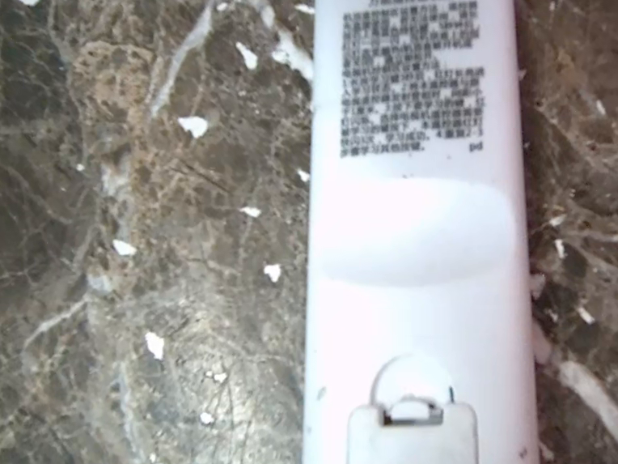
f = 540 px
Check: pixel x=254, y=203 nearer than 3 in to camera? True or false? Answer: false
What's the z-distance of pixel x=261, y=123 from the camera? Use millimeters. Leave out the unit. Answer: 154
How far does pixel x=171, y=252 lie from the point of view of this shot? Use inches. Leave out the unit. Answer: 6.1
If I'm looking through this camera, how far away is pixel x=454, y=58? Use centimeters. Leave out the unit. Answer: 11.9
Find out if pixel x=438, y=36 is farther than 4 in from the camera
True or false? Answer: true
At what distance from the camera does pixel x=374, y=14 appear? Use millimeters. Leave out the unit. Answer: 128
